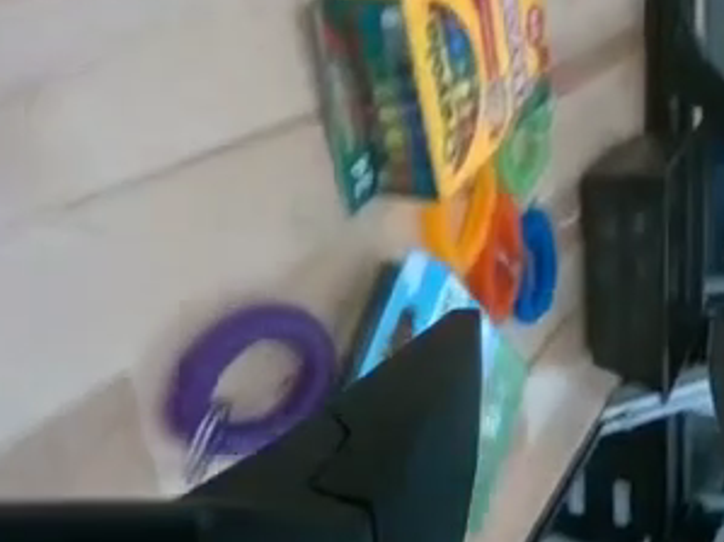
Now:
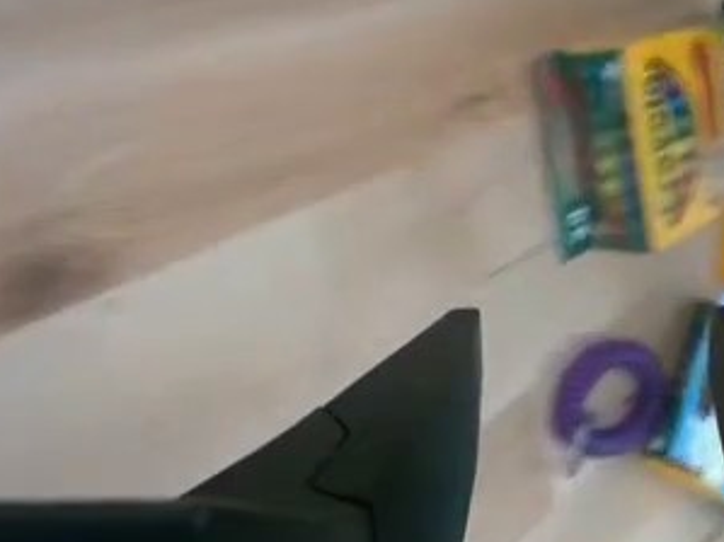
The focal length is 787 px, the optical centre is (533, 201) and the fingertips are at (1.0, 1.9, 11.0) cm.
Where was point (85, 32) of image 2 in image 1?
out of view
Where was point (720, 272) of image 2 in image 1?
[419, 230]
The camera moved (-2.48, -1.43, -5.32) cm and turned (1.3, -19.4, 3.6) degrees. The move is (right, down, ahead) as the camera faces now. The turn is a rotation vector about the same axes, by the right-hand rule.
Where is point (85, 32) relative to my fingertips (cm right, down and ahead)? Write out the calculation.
Match in image 1: out of view, so can't triangulate
Depth ≈ 16.0 cm
Right of the camera = (x - centre x) * depth / focal length = (85 - 533) * 16.0 / 787 = -9.1 cm
Down from the camera = (y - centre y) * depth / focal length = (32 - 201) * 16.0 / 787 = -3.4 cm
Offset = (right, down, depth) - fingertips = (-9.1, -3.4, 16.0) - (1.0, 1.9, 11.0) = (-10.1, -5.3, 5.0) cm
Would the fingertips close on that exact spot? no
